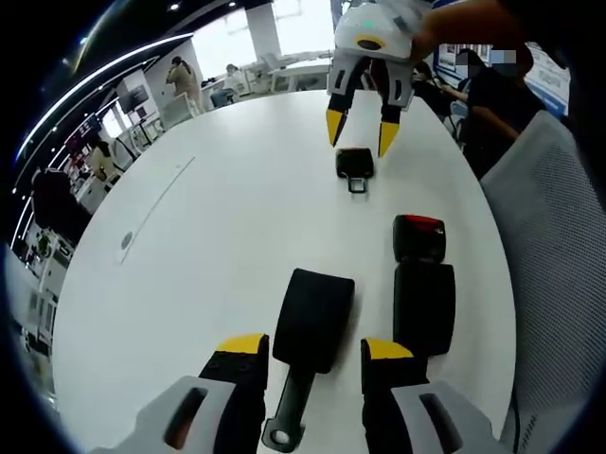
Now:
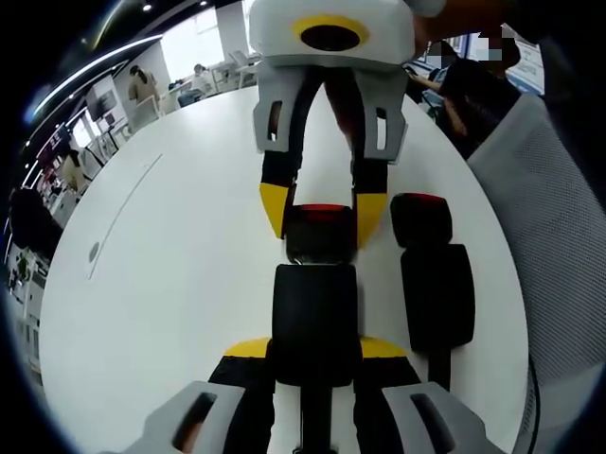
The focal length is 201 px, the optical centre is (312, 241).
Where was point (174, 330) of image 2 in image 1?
[199, 311]
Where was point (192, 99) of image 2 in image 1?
[225, 98]
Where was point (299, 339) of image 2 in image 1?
[298, 325]
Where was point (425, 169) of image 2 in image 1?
[437, 189]
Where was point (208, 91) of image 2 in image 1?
[241, 90]
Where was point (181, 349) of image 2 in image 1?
[202, 327]
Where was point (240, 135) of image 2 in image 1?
[271, 144]
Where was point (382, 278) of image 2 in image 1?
[378, 287]
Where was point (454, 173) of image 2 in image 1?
[466, 194]
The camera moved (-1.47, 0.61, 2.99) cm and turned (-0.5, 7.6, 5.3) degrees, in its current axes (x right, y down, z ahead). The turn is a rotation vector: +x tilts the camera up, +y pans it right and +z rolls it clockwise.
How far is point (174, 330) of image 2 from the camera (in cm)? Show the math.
Match in image 1: (199, 311)
Lens distortion: too large to triangulate
Estimated depth ≈ 12.9 cm
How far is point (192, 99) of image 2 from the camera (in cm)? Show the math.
Match in image 1: (225, 98)
Lens distortion: too large to triangulate
Estimated depth ≈ 248.8 cm
